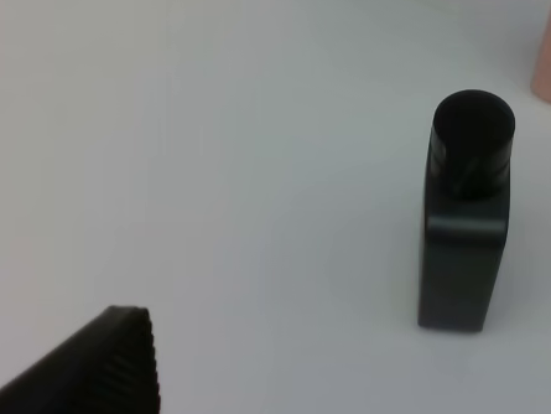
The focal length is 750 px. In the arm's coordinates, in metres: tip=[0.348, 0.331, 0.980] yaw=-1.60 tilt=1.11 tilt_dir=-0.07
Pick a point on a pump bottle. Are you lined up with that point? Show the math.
Pump bottle: at (466, 248)
Spot straight below the gripper: below the picture
Offset right in the picture ≈ 0.043 m
Offset up in the picture ≈ 0.103 m
Picture right, in the arm's axes = (cos(yaw), sin(yaw)) = (cos(-1.60), sin(-1.60)) = (-0.029, -1.000)
Picture up, in the arm's axes = (-sin(yaw), cos(yaw)) = (1.000, -0.029)
Move = offset right × picture right + offset up × picture up = 0.043 × (-0.029, -1.000) + 0.103 × (1.000, -0.029) = (0.102, -0.046) m
Goal = tip + move = (0.348, 0.331) + (0.102, -0.046) = (0.450, 0.285) m
Length of the move = √(0.102² + (-0.046)²) = 0.112 m
Lined up (within 0.02 m)? 0.112 ≥ 0.02, so no
